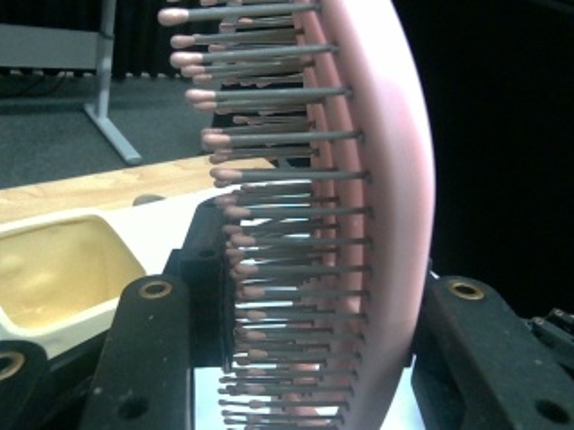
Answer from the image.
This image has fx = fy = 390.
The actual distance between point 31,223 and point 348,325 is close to 0.21 meters.
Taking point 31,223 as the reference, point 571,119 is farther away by 0.61 meters.
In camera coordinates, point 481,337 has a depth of 0.06 meters.
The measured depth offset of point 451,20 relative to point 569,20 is 0.15 meters.
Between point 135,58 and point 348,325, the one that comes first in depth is point 348,325.
